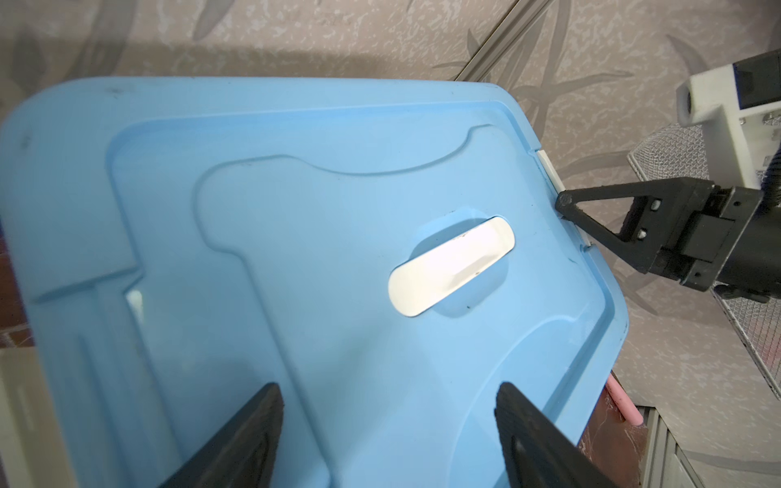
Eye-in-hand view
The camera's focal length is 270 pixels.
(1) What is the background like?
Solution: The background is a pale greyish surface with a leafy pattern.
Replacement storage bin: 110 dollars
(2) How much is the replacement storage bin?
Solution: The replacement storage bin costs 110 dollars.
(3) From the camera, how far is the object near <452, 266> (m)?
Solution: 0.156 meters.
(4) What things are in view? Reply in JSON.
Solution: ["light blue plastic lid", "black and white robot gripper", "patterned wall covering", "metal mesh", "pink rod-like object"]
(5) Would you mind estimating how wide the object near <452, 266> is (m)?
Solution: 0.026 meters.
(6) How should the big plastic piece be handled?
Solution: Grip it firmly by its rim and keep it steady so it doesn't tip or slip.
